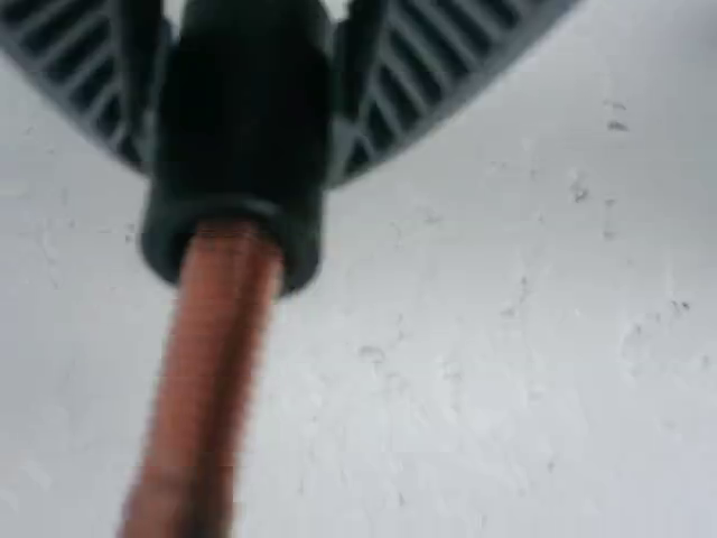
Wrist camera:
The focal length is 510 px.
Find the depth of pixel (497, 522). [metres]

approximately 0.200 metres

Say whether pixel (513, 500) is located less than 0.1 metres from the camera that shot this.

no

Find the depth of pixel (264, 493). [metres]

approximately 0.211 metres

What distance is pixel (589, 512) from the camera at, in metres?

approximately 0.201 metres

